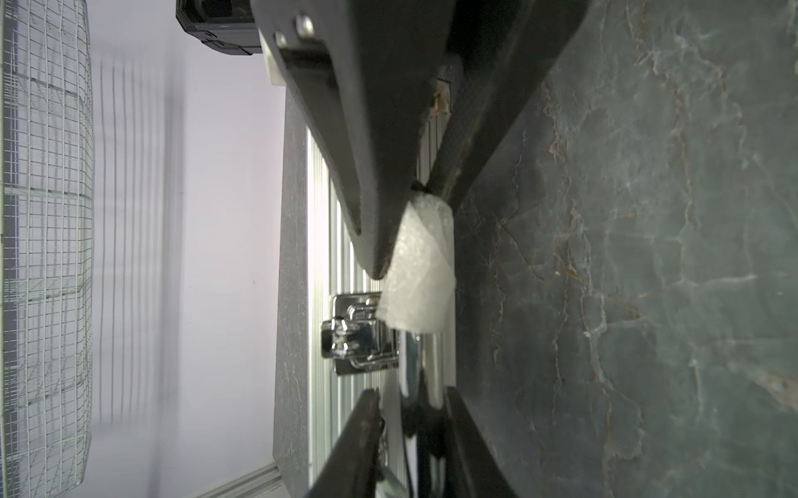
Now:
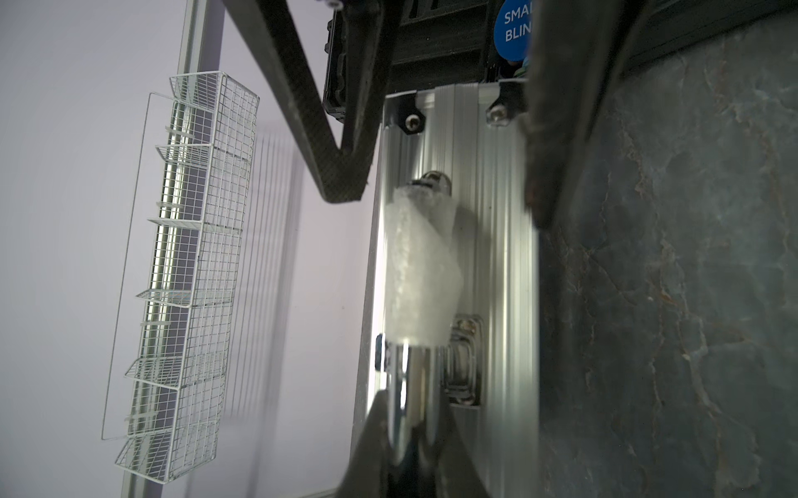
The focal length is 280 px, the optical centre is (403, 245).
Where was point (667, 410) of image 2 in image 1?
[566, 387]
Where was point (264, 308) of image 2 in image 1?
[145, 293]
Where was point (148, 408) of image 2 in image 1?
out of view
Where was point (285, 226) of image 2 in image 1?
[163, 189]
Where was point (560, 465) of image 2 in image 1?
hidden
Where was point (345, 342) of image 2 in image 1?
[259, 321]
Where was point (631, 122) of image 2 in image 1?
[549, 70]
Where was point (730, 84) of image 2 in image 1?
[651, 27]
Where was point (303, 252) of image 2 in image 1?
[194, 220]
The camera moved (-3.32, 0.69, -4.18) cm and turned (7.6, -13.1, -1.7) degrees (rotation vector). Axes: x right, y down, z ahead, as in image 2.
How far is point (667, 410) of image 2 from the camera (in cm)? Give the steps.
Same point in image 1: (566, 387)
Lens distortion: small, but non-square pixels can throw off triangulation
Depth by eye ≈ 16.7 cm
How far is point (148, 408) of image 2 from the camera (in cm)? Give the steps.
Same point in image 1: out of view, so can't triangulate
Depth by eye ≈ 48.1 cm
